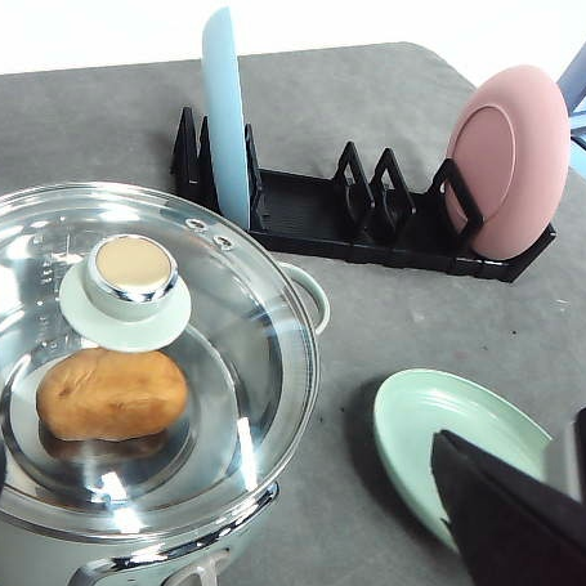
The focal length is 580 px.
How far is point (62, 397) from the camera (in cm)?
35.7
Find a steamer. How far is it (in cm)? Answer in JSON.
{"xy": [286, 425], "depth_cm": 33.3}
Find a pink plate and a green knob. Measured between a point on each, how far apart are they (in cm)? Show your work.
Pink plate: at (513, 161), depth ~ 56.6 cm
Green knob: at (130, 273), depth ~ 29.5 cm
Difference in the image plane ~ 34.7 cm
Depth difference = 56.6 - 29.5 = 27.1 cm
Distance = sqrt(difference in the image plane**2 + depth difference**2) = sqrt(34.7**2 + 27.1**2) = 44.0 cm
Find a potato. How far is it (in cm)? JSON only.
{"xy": [110, 393], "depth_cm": 35.8}
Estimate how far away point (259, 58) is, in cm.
88.4
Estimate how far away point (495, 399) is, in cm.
53.5
